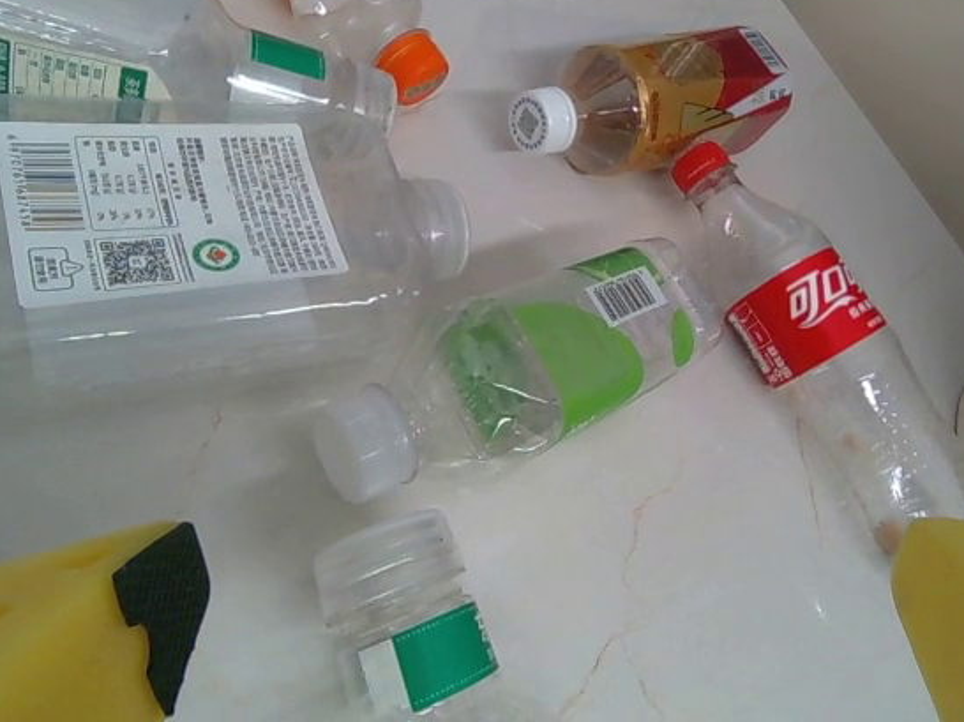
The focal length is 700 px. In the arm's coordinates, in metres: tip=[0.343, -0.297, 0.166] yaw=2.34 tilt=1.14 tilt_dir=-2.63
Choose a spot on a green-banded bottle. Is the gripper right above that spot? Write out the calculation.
Green-banded bottle: at (403, 618)
Spot straight below the gripper: (306, 683)
Error right in the image ≈ 0.013 m
Error up in the image ≈ 0.011 m
Image right, in the arm's axes = (cos(yaw), sin(yaw)) = (cos(2.34), sin(2.34)) = (-0.696, 0.718)
Image up, in the arm's axes = (-sin(yaw), cos(yaw)) = (-0.718, -0.696)
Move = error right * image right + error up * image up = 0.013 * (-0.696, 0.718) + 0.011 * (-0.718, -0.696) = (-0.017, 0.002) m
Target = tip + move = (0.343, -0.297) + (-0.017, 0.002) = (0.326, -0.295) m
Length of the move = sqrt((-0.017)^2 + 0.002^2) = 0.017 m
Lined up (within 0.02 m)? 0.017 < 0.02, so yes
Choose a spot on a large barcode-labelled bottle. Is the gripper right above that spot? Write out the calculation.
Large barcode-labelled bottle: at (184, 228)
Spot straight below the gripper: (306, 683)
Error right in the image ≈ -0.066 m
Error up in the image ≈ 0.106 m
Image right, in the arm's axes = (cos(yaw), sin(yaw)) = (cos(2.34), sin(2.34)) = (-0.696, 0.718)
Image up, in the arm's axes = (-sin(yaw), cos(yaw)) = (-0.718, -0.696)
Move = error right * image right + error up * image up = -0.066 * (-0.696, 0.718) + 0.106 * (-0.718, -0.696) = (-0.030, -0.121) m
Target = tip + move = (0.343, -0.297) + (-0.030, -0.121) = (0.313, -0.418) m
Length of the move = sqrt((-0.030)^2 + (-0.121)^2) = 0.125 m
Lined up (within 0.02 m)? 0.125 >= 0.02, so no
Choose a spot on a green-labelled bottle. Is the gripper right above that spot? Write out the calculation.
Green-labelled bottle: at (535, 361)
Spot straight below the gripper: (306, 683)
Error right in the image ≈ 0.045 m
Error up in the image ≈ 0.088 m
Image right, in the arm's axes = (cos(yaw), sin(yaw)) = (cos(2.34), sin(2.34)) = (-0.696, 0.718)
Image up, in the arm's axes = (-sin(yaw), cos(yaw)) = (-0.718, -0.696)
Move = error right * image right + error up * image up = 0.045 * (-0.696, 0.718) + 0.088 * (-0.718, -0.696) = (-0.095, -0.029) m
Target = tip + move = (0.343, -0.297) + (-0.095, -0.029) = (0.248, -0.326) m
Length of the move = sqrt((-0.095)^2 + (-0.029)^2) = 0.099 m
Lined up (within 0.02 m)? 0.099 >= 0.02, so no
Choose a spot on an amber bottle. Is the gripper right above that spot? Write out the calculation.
Amber bottle: at (659, 94)
Spot straight below the gripper: (306, 683)
Error right in the image ≈ 0.106 m
Error up in the image ≈ 0.246 m
Image right, in the arm's axes = (cos(yaw), sin(yaw)) = (cos(2.34), sin(2.34)) = (-0.696, 0.718)
Image up, in the arm's axes = (-sin(yaw), cos(yaw)) = (-0.718, -0.696)
Move = error right * image right + error up * image up = 0.106 * (-0.696, 0.718) + 0.246 * (-0.718, -0.696) = (-0.250, -0.095) m
Target = tip + move = (0.343, -0.297) + (-0.250, -0.095) = (0.093, -0.392) m
Length of the move = sqrt((-0.250)^2 + (-0.095)^2) = 0.267 m
Lined up (within 0.02 m)? 0.267 >= 0.02, so no
